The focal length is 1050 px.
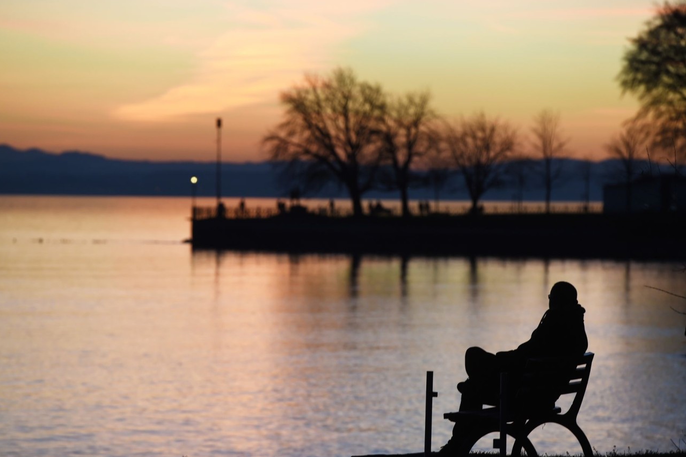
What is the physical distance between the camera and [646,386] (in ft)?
86.7

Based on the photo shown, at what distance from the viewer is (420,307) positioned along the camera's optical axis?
4631 cm

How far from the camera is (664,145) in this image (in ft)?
212

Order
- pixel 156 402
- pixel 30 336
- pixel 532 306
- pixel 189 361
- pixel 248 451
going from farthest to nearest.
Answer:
pixel 532 306 > pixel 30 336 > pixel 189 361 > pixel 156 402 > pixel 248 451

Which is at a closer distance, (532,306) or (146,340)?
(146,340)

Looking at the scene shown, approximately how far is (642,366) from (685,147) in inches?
1607

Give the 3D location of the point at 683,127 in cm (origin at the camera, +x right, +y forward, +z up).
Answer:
(2152, 6657, 640)

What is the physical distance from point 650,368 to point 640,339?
6.80 metres

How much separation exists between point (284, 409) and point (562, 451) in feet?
21.5

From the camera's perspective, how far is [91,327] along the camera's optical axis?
3929 centimetres

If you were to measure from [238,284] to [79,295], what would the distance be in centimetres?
985

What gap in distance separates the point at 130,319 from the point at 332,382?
1739 centimetres

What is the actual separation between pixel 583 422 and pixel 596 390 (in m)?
4.12

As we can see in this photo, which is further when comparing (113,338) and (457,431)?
(113,338)

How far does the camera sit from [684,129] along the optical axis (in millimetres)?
66571

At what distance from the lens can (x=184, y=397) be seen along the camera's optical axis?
24.8 metres

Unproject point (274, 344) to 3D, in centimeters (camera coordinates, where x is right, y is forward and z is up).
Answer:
(-229, 3473, -384)

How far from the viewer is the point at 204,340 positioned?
35.9 meters

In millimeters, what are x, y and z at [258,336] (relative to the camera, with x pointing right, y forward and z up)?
(-3016, 37313, -3839)

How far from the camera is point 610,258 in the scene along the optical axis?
7872 cm

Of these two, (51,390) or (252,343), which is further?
(252,343)

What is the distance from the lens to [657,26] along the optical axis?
2623 inches

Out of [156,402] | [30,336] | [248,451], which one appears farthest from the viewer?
[30,336]
